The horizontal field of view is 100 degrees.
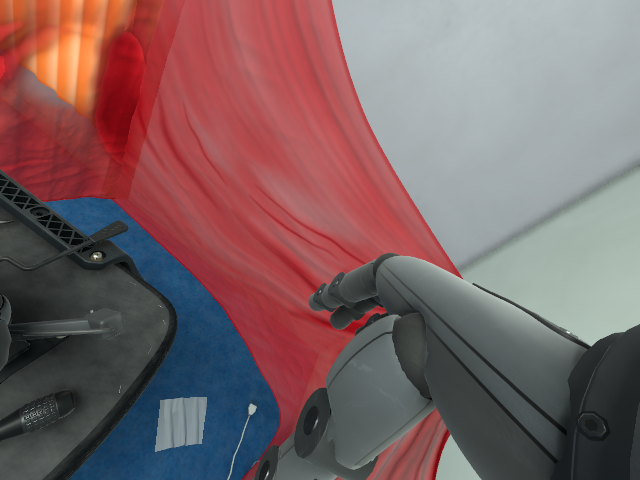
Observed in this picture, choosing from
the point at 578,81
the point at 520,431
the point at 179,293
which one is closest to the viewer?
the point at 520,431

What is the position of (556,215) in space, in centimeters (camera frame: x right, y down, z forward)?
(77.3, -8.0, 86.9)

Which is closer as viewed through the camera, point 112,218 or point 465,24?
point 465,24

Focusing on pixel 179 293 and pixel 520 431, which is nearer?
pixel 520 431

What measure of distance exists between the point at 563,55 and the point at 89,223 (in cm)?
186.3

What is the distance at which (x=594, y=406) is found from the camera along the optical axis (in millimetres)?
41

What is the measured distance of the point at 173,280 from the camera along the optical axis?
1.338 meters

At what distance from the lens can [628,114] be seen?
714 millimetres

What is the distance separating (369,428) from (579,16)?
104.6 cm

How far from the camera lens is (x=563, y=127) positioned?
767mm

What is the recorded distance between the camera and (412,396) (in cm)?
7.5

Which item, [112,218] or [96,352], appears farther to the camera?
[112,218]

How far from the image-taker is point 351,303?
6.70 inches

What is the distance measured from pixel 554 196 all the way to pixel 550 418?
1.095 meters

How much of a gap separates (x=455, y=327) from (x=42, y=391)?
1.687ft

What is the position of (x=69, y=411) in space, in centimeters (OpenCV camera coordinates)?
(-31.5, 21.6, 33.4)

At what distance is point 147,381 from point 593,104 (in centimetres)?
122.2

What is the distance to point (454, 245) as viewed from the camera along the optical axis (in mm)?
1036

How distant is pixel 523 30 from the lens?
2.286 feet

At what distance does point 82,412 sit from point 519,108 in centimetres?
116.8

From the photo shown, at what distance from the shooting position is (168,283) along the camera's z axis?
1314mm

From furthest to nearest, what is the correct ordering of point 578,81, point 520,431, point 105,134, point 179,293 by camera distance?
point 179,293 > point 105,134 > point 578,81 > point 520,431

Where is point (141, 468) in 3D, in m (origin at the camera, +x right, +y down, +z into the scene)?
(-0.600, 0.768, 0.893)
